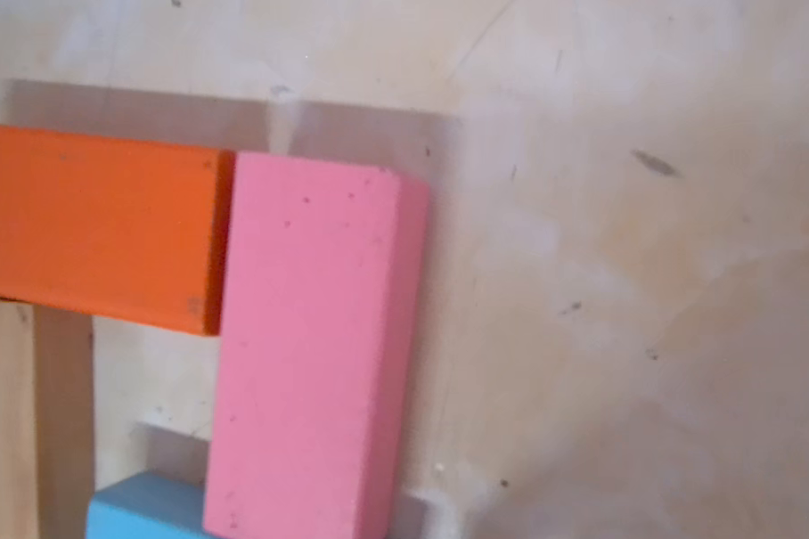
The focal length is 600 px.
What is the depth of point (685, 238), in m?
0.094
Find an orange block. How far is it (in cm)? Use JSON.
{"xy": [75, 222], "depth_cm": 10.5}
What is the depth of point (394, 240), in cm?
9.3
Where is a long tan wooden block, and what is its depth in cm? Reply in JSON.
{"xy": [15, 359], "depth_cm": 11.3}
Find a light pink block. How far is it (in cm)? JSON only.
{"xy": [324, 244], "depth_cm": 9.3}
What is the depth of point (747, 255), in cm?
9.2
